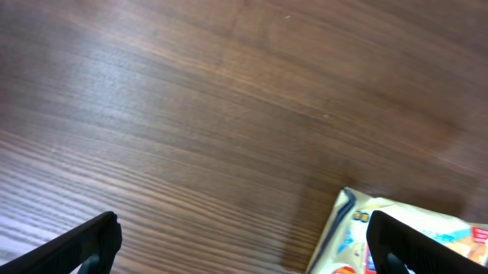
For the fingertips to meet the shared snack bag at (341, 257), what sideways, vertical and forward/back shift is required? I need it in centimeters. Round it.
Answer: Right by 11cm / down by 16cm / forward by 11cm.
